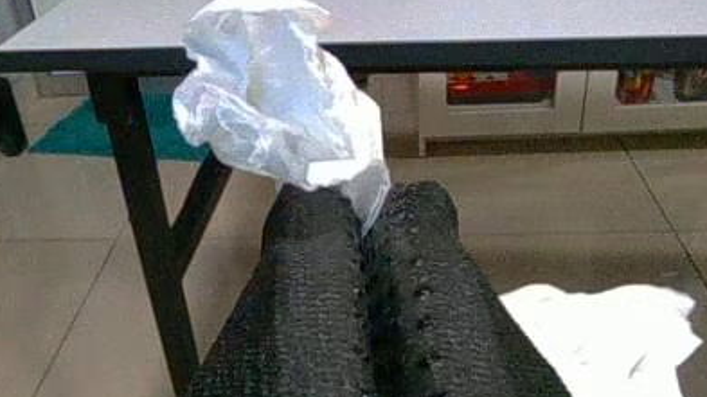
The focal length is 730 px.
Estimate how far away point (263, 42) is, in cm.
9.3
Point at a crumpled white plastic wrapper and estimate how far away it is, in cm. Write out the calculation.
Location: (276, 97)
Edges: (184, 37), (382, 128)
Span in the image = sqrt((382 - 184)**2 + (128 - 37)**2) = 218 px
Actual span ~ 3.1 cm
Depth = focal length * actual span / span in the image = 730 * 3.1 / 218 = 10.4 cm
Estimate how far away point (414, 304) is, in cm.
6.9
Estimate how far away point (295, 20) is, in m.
0.095
